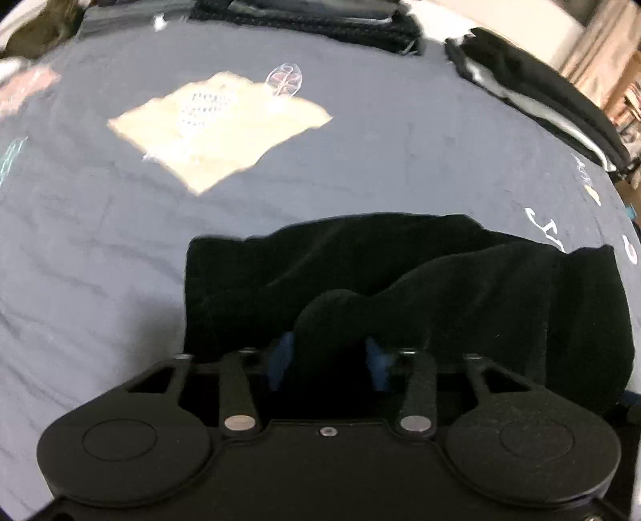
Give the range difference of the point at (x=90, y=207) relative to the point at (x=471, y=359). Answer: That's about 148 millimetres.
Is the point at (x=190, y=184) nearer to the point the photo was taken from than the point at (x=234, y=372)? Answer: no
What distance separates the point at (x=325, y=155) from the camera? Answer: I'd estimate 358 millimetres.
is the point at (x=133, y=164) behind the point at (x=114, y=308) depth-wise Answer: yes
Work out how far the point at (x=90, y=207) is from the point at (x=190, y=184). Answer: Roughly 117 millimetres in a straight line.
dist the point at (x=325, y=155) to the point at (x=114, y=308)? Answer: Straight line: 290 millimetres.
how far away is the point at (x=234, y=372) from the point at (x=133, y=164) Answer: ~320 millimetres
